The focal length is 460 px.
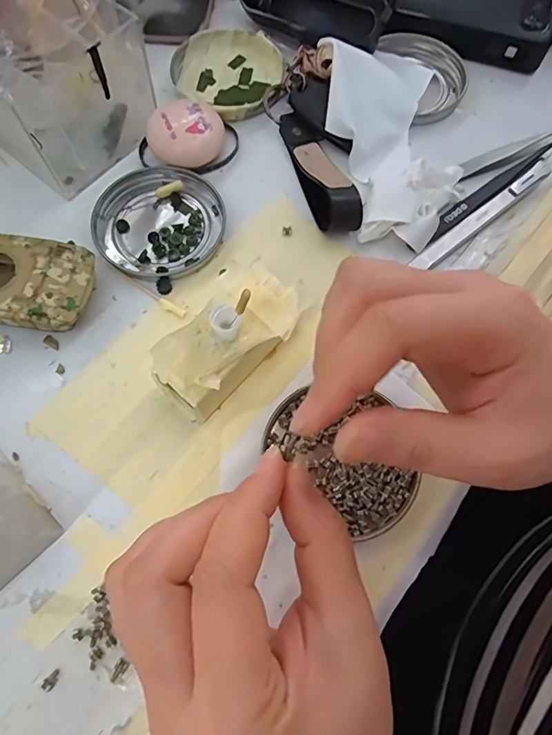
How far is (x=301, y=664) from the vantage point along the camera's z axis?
5.35 inches

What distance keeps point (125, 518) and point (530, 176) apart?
0.316 meters

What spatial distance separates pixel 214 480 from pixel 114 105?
23.4cm

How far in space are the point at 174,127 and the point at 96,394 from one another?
172mm

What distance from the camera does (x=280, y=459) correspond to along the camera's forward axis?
151mm

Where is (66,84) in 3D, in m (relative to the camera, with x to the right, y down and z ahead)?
(-0.112, -0.151, 0.243)

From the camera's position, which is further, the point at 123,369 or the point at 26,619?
the point at 123,369

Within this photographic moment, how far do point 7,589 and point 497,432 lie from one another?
22.6 cm

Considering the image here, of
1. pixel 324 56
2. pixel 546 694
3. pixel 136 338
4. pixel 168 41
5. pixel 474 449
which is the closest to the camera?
pixel 474 449

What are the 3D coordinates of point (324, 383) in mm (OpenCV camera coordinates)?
(15, 5, 142)

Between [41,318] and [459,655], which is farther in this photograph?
[459,655]

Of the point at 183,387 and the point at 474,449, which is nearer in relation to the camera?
the point at 474,449

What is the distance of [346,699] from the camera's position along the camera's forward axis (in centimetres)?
13.9

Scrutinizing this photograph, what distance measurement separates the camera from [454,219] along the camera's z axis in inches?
11.27

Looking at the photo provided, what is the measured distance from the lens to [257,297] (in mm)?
233

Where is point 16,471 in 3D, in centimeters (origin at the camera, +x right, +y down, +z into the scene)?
(-13.2, 5.3, 23.2)

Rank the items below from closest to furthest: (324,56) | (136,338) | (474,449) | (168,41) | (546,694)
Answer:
(474,449), (546,694), (136,338), (324,56), (168,41)

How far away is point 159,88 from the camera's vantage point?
0.325 meters

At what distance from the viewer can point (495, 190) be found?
293 millimetres

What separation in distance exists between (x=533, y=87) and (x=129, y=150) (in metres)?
0.305

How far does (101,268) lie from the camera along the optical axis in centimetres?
27.3

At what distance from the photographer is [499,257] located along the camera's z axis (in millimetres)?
282

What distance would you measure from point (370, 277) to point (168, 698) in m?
0.140
